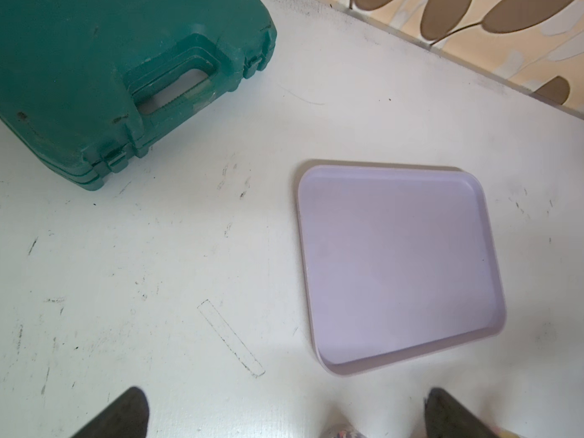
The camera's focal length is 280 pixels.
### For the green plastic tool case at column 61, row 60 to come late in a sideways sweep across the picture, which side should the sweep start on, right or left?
Right.

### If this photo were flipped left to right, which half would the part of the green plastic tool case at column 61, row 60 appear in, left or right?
Right.

